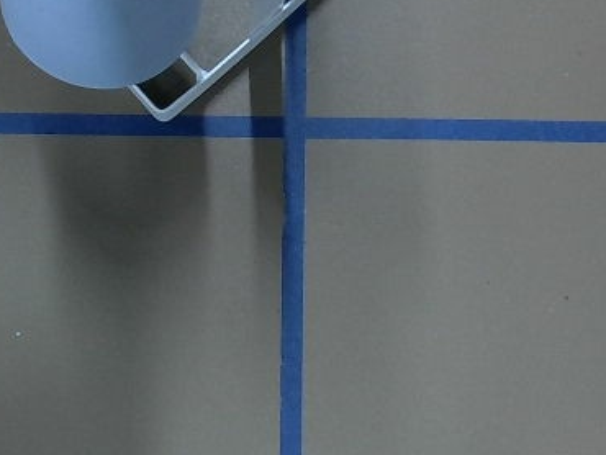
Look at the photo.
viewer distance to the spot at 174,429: 33.6cm.
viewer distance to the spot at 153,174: 35.0cm.
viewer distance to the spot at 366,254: 35.7cm.
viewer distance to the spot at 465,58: 37.5cm.
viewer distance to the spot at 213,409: 33.9cm.
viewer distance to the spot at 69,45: 25.8cm.
